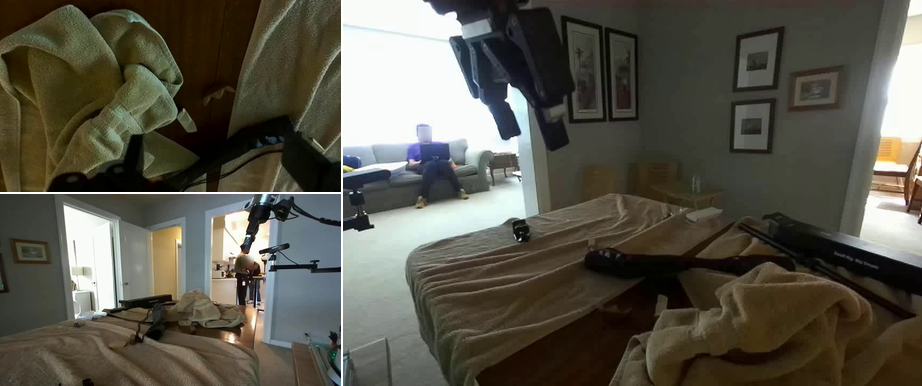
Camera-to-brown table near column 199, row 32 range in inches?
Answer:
20.8
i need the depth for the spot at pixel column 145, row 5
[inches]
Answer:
19.4
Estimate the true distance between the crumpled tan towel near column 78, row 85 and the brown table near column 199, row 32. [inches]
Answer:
10.7
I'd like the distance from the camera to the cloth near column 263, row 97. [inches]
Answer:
24.7
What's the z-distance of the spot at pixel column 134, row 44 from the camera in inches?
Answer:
20.2
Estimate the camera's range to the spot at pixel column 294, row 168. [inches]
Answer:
5.8
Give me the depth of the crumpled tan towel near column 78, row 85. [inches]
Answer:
21.3
